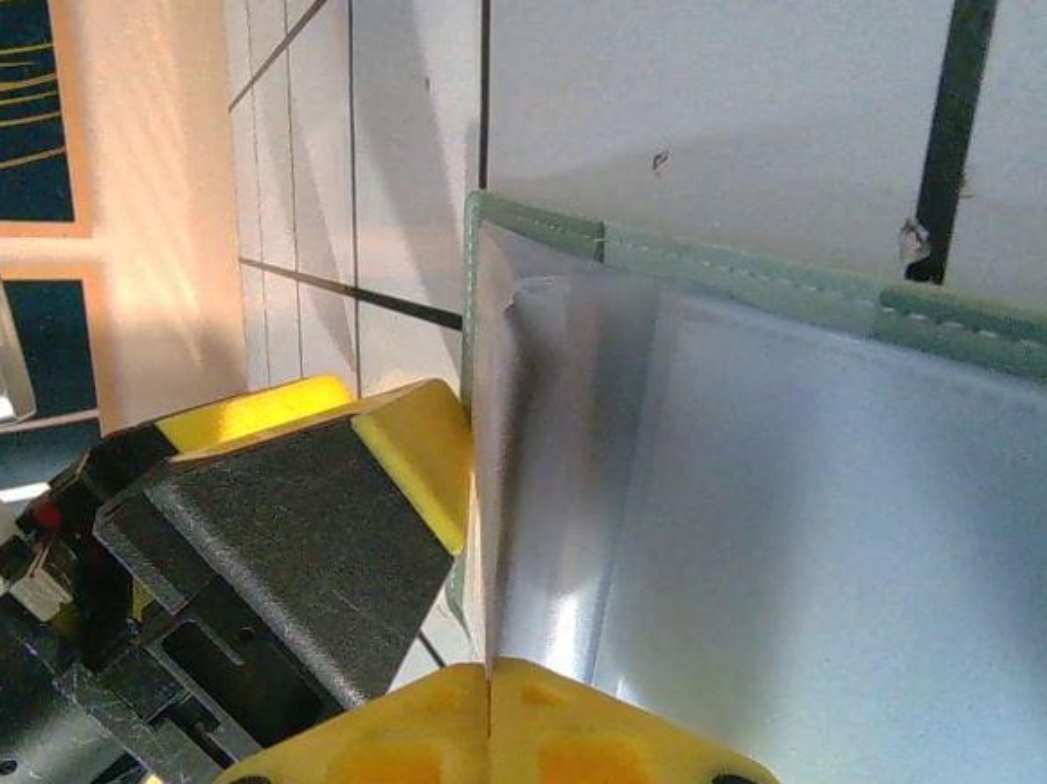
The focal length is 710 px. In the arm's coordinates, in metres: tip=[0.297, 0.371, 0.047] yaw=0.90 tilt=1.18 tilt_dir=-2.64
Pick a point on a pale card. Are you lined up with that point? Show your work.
Pale card: at (796, 540)
Where the gripper would land, going straight down: (664, 661)
Error right in the image ≈ 0.023 m
Error up in the image ≈ 0.024 m
Image right, in the arm's axes = (cos(yaw), sin(yaw)) = (cos(0.90), sin(0.90)) = (0.622, 0.783)
Image up, in the arm's axes = (-sin(yaw), cos(yaw)) = (-0.783, 0.622)
Move = error right × image right + error up × image up = 0.023 × (0.622, 0.783) + 0.024 × (-0.783, 0.622) = (-0.004, 0.033) m
Goal = tip + move = (0.297, 0.371) + (-0.004, 0.033) = (0.293, 0.404) m
Length of the move = √((-0.004)² + 0.033²) = 0.033 m
Lined up (within 0.02 m)? 0.033 ≥ 0.02, so no
